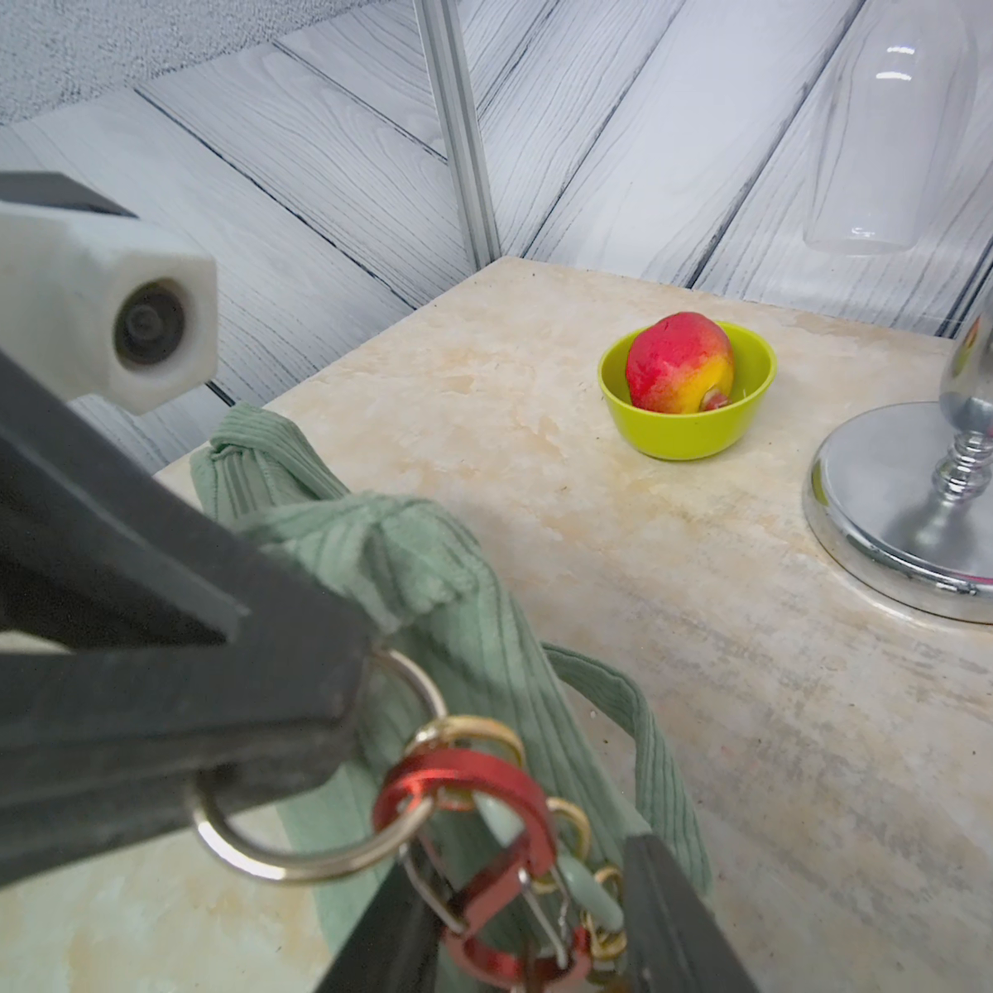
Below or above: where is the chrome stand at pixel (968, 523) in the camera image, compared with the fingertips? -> above
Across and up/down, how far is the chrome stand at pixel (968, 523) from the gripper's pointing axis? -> right by 21.2 cm, then down by 3.4 cm
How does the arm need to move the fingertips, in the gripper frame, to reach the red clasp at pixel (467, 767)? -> left by 0.9 cm, then up by 2.8 cm, then back by 1.0 cm
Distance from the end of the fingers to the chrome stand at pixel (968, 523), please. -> 28.2 cm
